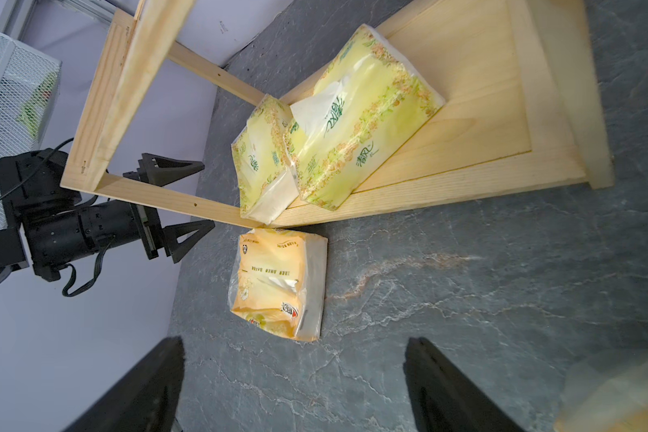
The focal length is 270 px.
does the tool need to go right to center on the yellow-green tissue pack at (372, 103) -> yes
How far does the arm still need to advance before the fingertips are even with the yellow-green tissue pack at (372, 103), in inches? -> 5.9 in
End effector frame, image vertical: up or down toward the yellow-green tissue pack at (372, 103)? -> up
